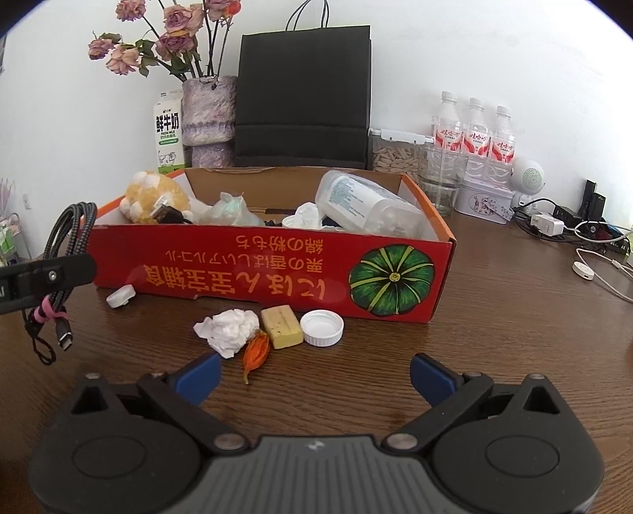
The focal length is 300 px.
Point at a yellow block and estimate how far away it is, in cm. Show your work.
Location: (280, 322)
Endpoints: (266, 331), (297, 321)
Span in the image = sqrt((297 - 266)^2 + (331 - 321)^2) = 33 px
Actual span: about 2.2 cm
Depth = focal length * actual span / span in the image = 300 * 2.2 / 33 = 20.0 cm
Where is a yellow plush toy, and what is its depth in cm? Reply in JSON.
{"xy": [148, 186], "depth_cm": 22.4}
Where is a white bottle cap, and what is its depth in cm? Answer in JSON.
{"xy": [122, 295], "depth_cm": 21.3}
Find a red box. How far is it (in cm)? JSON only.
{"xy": [357, 275], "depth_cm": 19.8}
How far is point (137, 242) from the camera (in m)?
0.203
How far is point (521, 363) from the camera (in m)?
0.179
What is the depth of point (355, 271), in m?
0.196
